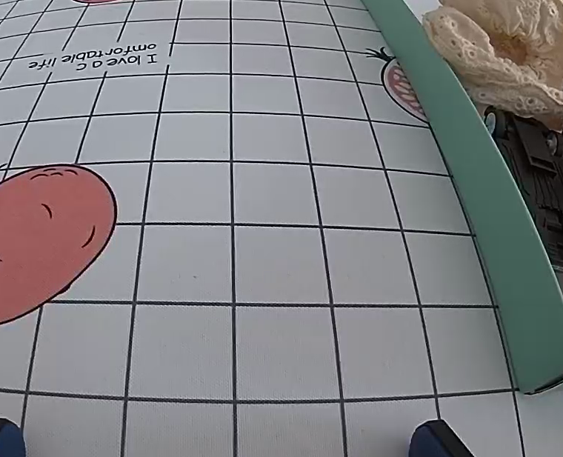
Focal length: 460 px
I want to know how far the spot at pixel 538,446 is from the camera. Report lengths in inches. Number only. 4.4
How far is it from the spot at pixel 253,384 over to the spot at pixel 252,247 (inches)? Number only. 1.7
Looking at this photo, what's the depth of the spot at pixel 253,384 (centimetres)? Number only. 11.4
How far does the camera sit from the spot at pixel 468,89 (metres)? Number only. 0.170
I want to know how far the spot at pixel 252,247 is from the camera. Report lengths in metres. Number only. 0.140
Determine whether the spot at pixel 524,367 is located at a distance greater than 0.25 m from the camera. No
